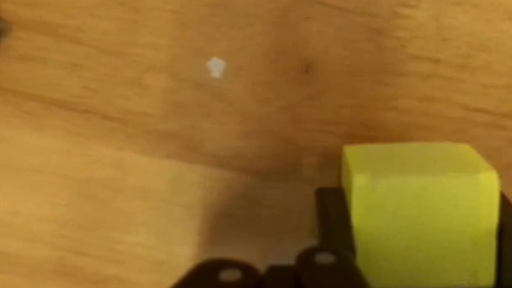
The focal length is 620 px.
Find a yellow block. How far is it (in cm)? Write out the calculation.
Location: (423, 222)
Endpoints: (349, 216), (499, 216)
Apparent span = 499 - 349 = 150 px
True span ~ 3.5 cm
Distance from the camera = focal length * true span / apparent span = 620 * 3.5 / 150 = 14.5 cm
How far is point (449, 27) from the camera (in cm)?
17.9
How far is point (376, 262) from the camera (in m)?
0.147
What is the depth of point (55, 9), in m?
0.181
